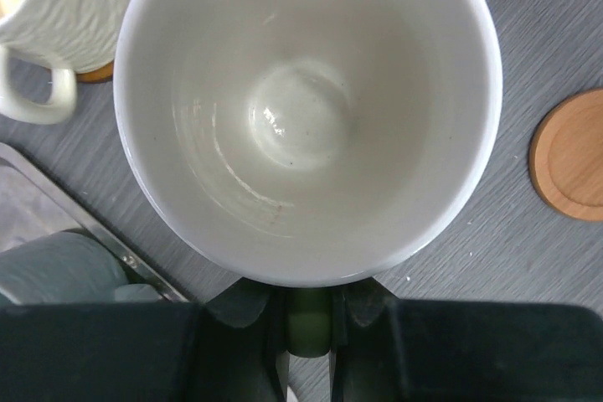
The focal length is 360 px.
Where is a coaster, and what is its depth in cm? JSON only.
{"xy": [599, 161], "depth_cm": 24.5}
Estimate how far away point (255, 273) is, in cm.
8.6
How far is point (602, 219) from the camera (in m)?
0.249
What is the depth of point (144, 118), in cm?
8.3
